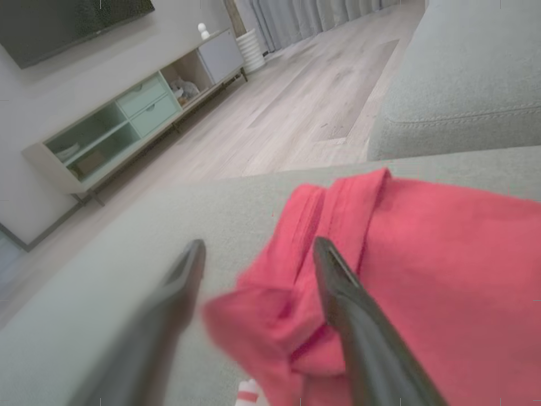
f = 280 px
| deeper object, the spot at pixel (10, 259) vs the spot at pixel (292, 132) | spot at pixel (10, 259) |
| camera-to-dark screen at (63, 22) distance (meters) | 1.81 |
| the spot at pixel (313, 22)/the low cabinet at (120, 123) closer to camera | low cabinet at (120, 123) |
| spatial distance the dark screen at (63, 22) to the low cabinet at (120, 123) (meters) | 0.77 |
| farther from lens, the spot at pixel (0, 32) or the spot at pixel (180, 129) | spot at pixel (180, 129) |
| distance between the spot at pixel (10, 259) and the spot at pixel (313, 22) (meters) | 3.64 |
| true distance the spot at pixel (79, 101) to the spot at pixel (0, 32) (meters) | 0.55 |
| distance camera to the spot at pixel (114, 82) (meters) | 2.16 |
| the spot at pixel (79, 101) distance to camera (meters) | 1.97 |
